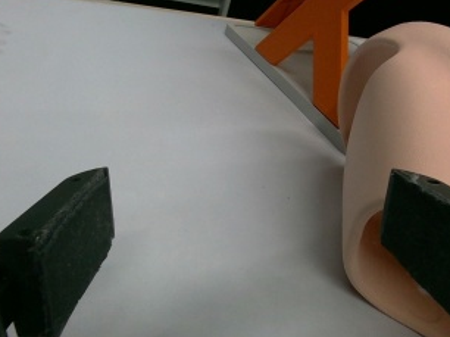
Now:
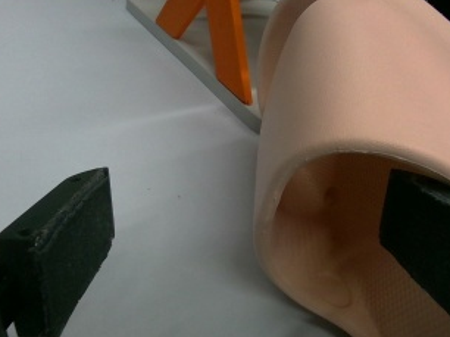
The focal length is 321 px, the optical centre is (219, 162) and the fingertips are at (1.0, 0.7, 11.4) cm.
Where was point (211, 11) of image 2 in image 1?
[317, 45]
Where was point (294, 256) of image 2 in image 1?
[385, 272]
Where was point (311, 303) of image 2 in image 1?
[401, 317]
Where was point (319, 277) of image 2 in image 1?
[411, 293]
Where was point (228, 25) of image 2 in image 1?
[334, 60]
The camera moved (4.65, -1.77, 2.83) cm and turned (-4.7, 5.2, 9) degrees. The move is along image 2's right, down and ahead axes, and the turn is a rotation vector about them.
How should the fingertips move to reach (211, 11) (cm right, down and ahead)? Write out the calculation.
Match in image 1: (317, 45)
Lens distortion: small
Without the rotation = (317, 45) rotated by (4.7, -5.2, -9) degrees = (267, 5)
Shift in x = 267 - 211 = 56 px
Pixels from centre = 267 - 219 = 48 px
Depth = (focal length * move right - pixels from centre * move ahead) / shift = (321 * 4.65 - 48 * 2.83) / 56 = (1492.65 - 135.84) / 56 = 1356.81 / 56 = 24.2 cm
Right of the camera = (x - centre x) * depth / focal length = (211 - 219) * 24.2 / 321 = -0.6 cm
Down from the camera = (y - centre y) * depth / focal length = (11 - 162) * 24.2 / 321 = -11.4 cm
Offset = (right, down, depth) - fingertips = (-0.6, -11.4, 24.2) - (1.0, 0.7, 11.4) = (-1.6, -12.1, 12.8) cm
Would closing now pinch that exact spot? no
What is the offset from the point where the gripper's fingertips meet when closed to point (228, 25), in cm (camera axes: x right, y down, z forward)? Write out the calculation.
Match in image 1: (334, 60)
Lens distortion: small
Without the rotation = (334, 60) rotated by (4.7, -5.2, -9) degrees = (286, 19)
Shift in x = 286 - 228 = 58 px
Pixels from centre = 286 - 219 = 67 px
Depth = (focal length * move right - pixels from centre * move ahead) / shift = (321 * 4.65 - 67 * 2.83) / 58 = (1492.65 - 189.61) / 58 = 1303.04 / 58 = 22.5 cm
Right of the camera = (x - centre x) * depth / focal length = (228 - 219) * 22.5 / 321 = 0.6 cm
Down from the camera = (y - centre y) * depth / focal length = (25 - 162) * 22.5 / 321 = -9.6 cm
Offset = (right, down, depth) - fingertips = (0.6, -9.6, 22.5) - (1.0, 0.7, 11.4) = (-0.4, -10.3, 11.1) cm
Would closing now pinch that exact spot? no
